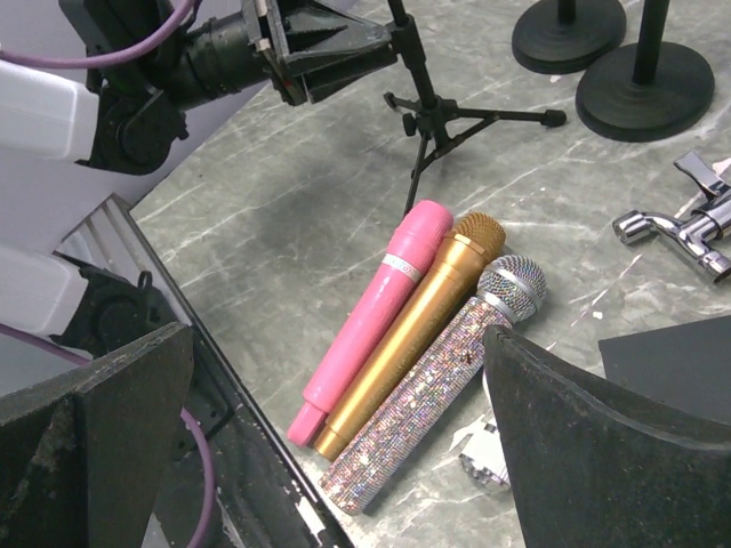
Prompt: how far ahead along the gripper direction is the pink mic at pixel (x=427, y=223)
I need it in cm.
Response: 22.5 centimetres.

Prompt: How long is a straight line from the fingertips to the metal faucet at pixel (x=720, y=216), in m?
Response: 0.347 metres.

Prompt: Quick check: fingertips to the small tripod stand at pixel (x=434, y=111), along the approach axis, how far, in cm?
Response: 31.1 centimetres.

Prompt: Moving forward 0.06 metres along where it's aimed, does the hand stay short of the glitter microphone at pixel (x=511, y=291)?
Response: Yes.

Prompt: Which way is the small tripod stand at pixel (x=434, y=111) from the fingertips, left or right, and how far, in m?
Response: Right by 0.076 metres.

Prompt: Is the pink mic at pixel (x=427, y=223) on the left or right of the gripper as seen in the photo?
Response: Right.

